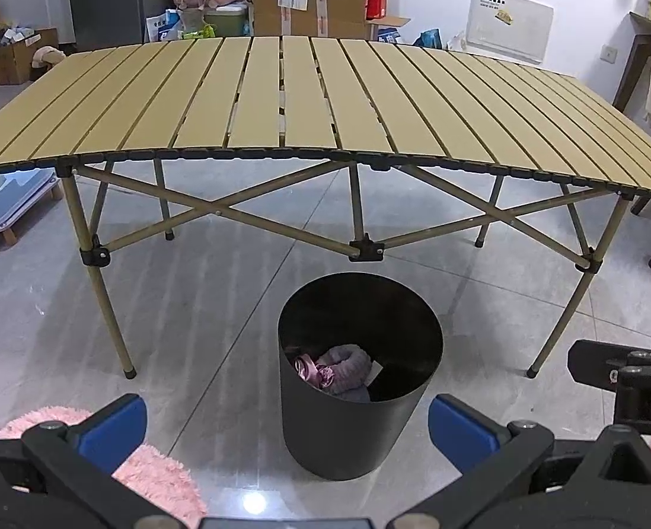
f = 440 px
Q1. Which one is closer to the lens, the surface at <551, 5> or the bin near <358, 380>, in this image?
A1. The bin near <358, 380> sits closer.

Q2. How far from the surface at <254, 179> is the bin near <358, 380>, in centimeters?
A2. approx 80.6 centimeters

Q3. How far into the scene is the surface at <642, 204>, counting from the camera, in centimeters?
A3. About 139.1 centimeters from the camera.

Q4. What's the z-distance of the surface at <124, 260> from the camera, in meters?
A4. Depth: 1.020 meters.

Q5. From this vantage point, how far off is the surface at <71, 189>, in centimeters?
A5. Maybe 50.4 centimeters.

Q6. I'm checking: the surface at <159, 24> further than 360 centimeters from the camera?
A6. No.

